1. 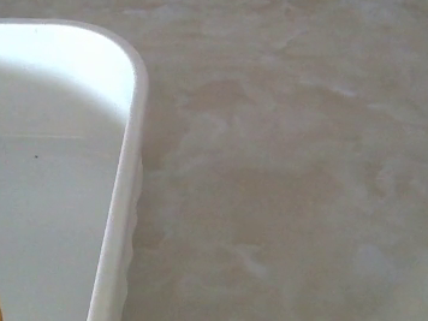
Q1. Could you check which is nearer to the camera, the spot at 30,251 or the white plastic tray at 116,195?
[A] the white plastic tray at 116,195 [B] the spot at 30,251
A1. [A] the white plastic tray at 116,195

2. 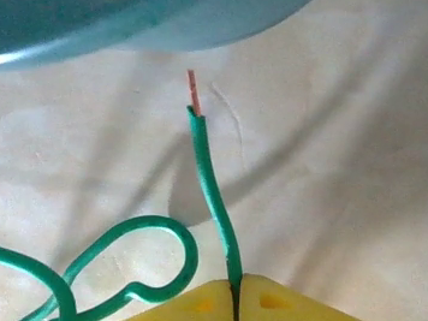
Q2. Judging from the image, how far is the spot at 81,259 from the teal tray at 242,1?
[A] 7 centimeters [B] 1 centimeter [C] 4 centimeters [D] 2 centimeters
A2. [A] 7 centimeters

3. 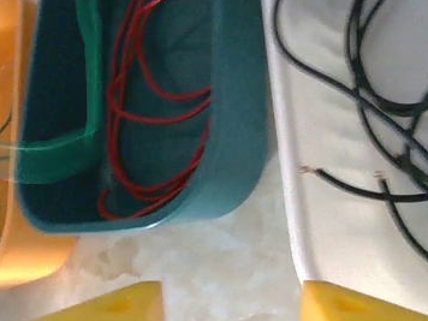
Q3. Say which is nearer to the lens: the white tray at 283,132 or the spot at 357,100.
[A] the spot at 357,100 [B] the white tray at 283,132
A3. [B] the white tray at 283,132

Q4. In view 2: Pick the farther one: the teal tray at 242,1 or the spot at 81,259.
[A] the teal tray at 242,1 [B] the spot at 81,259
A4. [B] the spot at 81,259

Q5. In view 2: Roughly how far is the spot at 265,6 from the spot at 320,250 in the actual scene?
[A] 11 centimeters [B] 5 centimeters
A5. [B] 5 centimeters

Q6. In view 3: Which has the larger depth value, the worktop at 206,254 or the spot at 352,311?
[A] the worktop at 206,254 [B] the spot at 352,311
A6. [A] the worktop at 206,254

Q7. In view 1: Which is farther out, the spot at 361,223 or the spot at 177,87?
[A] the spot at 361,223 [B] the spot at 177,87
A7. [B] the spot at 177,87

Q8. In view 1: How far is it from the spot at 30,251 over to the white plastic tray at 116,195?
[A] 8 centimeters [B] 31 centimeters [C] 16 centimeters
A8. [A] 8 centimeters

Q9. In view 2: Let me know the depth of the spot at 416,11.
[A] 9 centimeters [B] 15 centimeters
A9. [A] 9 centimeters

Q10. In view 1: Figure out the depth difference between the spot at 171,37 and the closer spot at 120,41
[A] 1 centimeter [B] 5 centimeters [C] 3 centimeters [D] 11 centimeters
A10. [D] 11 centimeters

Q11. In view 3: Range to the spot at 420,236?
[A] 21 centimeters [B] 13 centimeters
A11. [A] 21 centimeters

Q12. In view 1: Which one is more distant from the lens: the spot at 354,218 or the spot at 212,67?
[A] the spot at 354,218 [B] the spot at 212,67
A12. [B] the spot at 212,67

